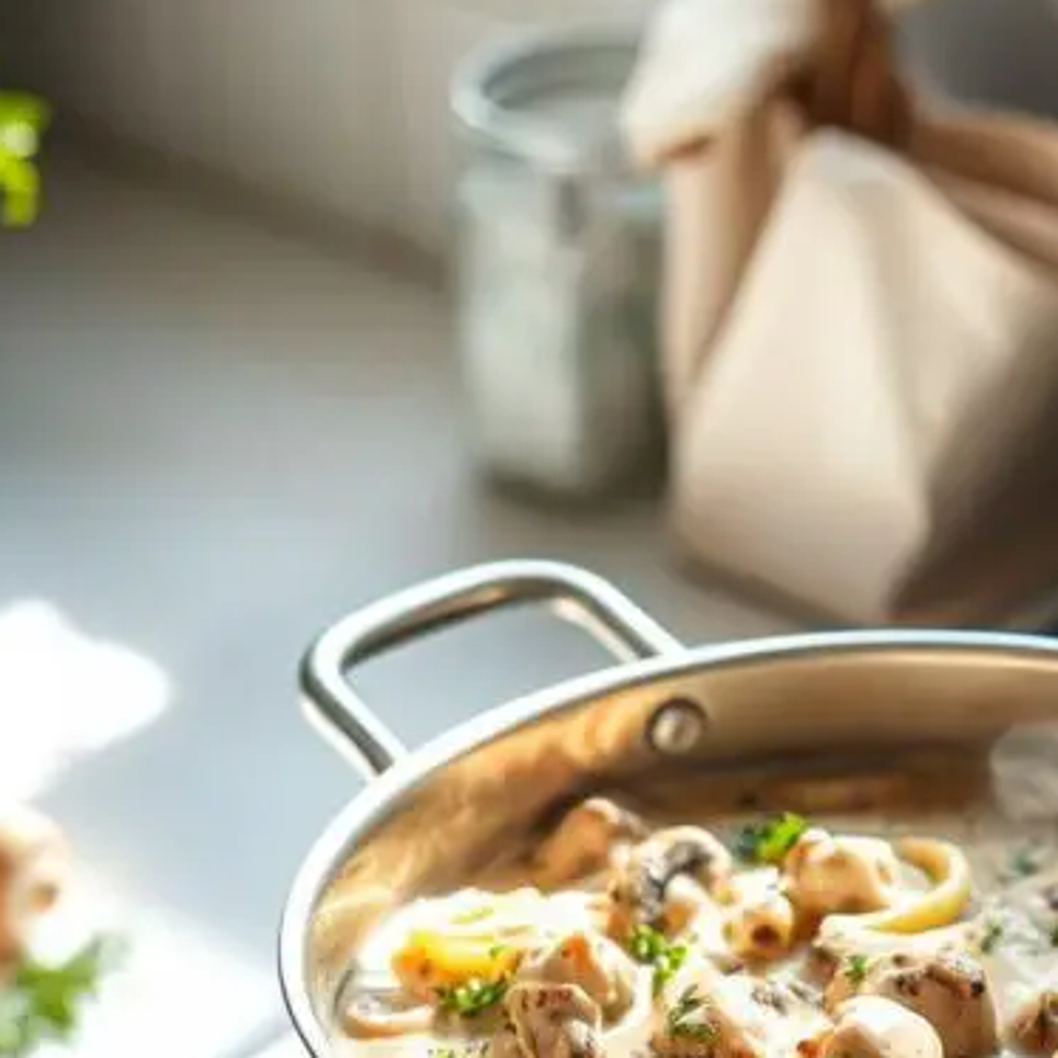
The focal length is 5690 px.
The depth of the cooked chicken piece seen at (931,999) is one hundred twenty-one centimetres.
The distance between the camera and the glass jar seen at (557,268) comes out to one hundred fifty-four centimetres.
The surface at (903,1008) is at a depth of one hundred twenty centimetres.
